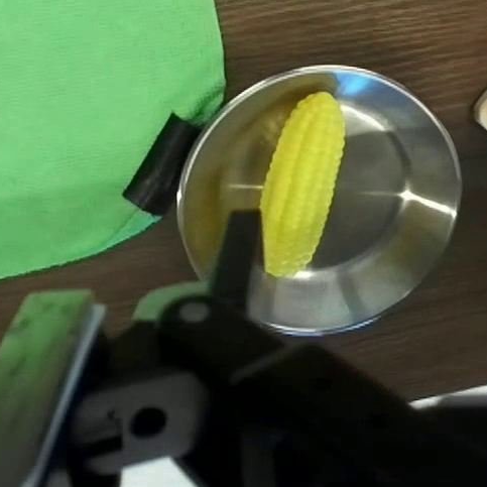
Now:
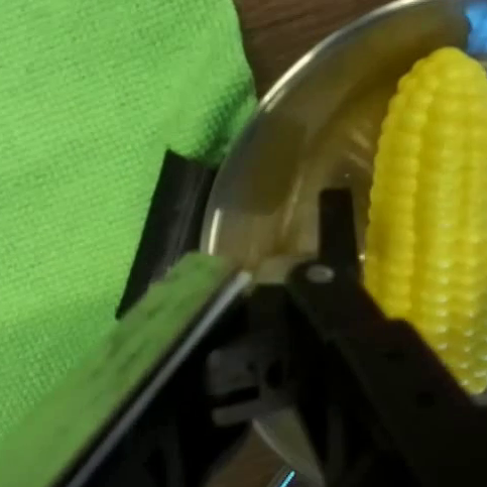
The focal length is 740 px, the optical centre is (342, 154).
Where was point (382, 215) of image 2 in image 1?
[277, 167]
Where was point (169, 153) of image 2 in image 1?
[173, 115]
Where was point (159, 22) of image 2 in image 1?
[181, 45]
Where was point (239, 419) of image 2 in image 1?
on the gripper
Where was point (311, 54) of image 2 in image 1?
[259, 83]
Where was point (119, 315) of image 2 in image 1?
[123, 196]
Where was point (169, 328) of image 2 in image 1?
on the gripper
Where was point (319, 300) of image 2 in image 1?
on the gripper
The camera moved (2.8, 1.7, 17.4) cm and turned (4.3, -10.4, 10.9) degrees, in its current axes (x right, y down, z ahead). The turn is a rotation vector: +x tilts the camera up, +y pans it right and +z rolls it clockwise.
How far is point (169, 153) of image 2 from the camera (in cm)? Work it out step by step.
In image 1: (173, 115)
Lens distortion: small
Without the rotation = (173, 115) rotated by (-4.3, 10.4, -10.9) degrees = (310, 190)
Disparity in x = 310 − 169 = 141 px
Pixels from centre = 310 − 342 = -32 px
Depth = (focal length × move right − pixels from centre × move ahead) ÷ disparity = (740 × 2.8 − (-32) × 17.4) ÷ 141 = (2072 − (-556.8)) ÷ 141 = 2628.8 ÷ 141 = 18.6 cm
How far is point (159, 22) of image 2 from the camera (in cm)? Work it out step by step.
In image 1: (181, 45)
Lens distortion: small
Without the rotation = (181, 45) rotated by (-4.3, 10.4, -10.9) degrees = (306, 122)
Disparity in x = 306 − 159 = 147 px
Pixels from centre = 306 − 342 = -36 px
Depth = (focal length × move right − pixels from centre × move ahead) ÷ disparity = (740 × 2.8 − (-36) × 17.4) ÷ 147 = (2072 − (-626.4)) ÷ 147 = 2698.4 ÷ 147 = 18.4 cm
